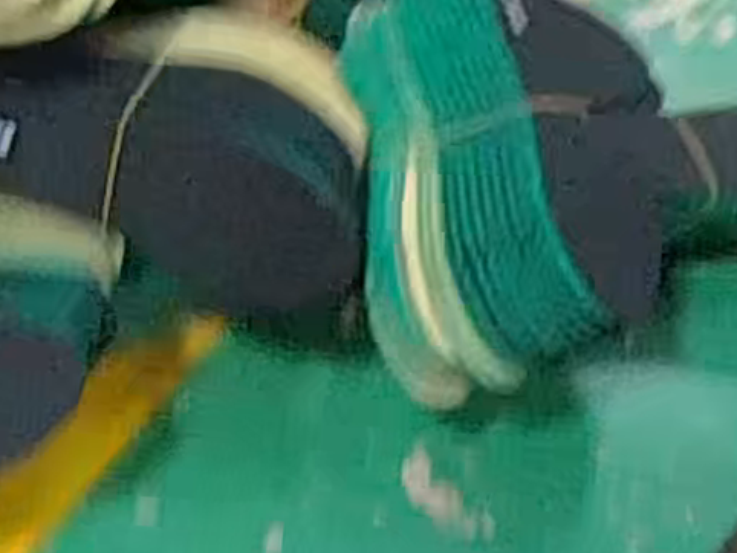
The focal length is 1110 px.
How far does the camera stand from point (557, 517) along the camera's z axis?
650mm

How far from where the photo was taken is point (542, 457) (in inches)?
26.48

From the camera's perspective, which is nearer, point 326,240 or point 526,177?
point 526,177

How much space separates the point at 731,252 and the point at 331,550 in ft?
1.075

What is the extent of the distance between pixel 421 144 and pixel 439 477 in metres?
0.199

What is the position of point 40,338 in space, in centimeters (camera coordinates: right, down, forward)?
(-18.4, 3.6, 63.5)

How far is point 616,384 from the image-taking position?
0.699m

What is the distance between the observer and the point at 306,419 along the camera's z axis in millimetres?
683

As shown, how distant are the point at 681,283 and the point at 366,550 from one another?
27.3cm

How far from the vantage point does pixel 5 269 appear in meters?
0.637

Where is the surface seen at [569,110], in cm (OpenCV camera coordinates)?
(13.3, -10.8, 72.6)

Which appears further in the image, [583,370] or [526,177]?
[583,370]

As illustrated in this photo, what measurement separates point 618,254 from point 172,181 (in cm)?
29.1

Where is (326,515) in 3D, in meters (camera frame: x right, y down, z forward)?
(-0.024, 0.142, 0.654)

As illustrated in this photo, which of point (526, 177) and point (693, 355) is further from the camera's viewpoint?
point (693, 355)

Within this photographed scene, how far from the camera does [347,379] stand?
27.30 inches

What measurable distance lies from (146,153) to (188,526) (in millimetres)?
225

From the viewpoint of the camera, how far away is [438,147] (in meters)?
0.636

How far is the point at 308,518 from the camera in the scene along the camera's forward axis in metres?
0.653

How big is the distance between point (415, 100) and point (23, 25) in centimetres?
21.8

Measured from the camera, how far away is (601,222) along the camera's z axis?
0.725 meters
